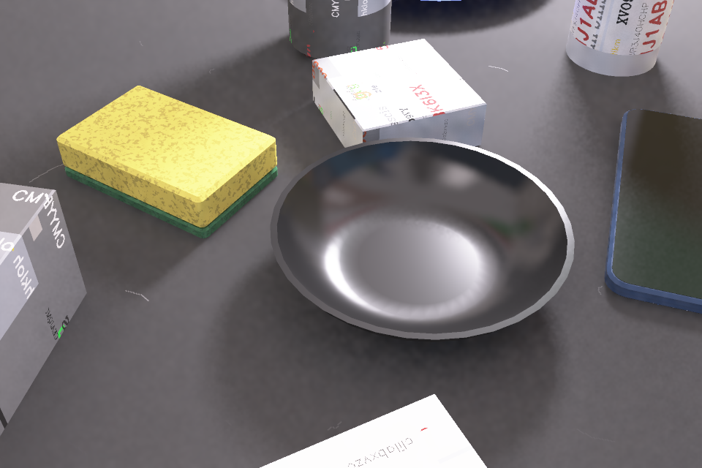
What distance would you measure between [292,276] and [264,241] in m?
0.06

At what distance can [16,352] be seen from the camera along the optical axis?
0.30 meters

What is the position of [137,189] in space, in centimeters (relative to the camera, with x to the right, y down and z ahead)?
(-10.4, -2.2, 39.0)

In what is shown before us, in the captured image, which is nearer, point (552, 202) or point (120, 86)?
point (552, 202)

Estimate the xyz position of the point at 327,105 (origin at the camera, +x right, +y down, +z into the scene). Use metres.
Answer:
(-0.013, -0.072, 0.453)

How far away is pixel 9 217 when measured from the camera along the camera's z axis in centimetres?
30.4

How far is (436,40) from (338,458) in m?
0.39

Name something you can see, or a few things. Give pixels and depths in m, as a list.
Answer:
- sponge (170, 159): 0.391 m

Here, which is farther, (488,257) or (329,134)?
(329,134)

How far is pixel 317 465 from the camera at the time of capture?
201 mm

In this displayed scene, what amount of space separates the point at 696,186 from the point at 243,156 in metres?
0.23

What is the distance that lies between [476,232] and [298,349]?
0.354ft

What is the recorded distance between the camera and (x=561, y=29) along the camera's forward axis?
0.55m

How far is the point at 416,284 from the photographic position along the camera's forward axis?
1.176ft

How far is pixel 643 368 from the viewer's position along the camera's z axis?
0.33 m

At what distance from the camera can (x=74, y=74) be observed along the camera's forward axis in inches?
19.59

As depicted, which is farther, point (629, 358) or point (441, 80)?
point (441, 80)

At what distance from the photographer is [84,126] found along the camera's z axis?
0.41m
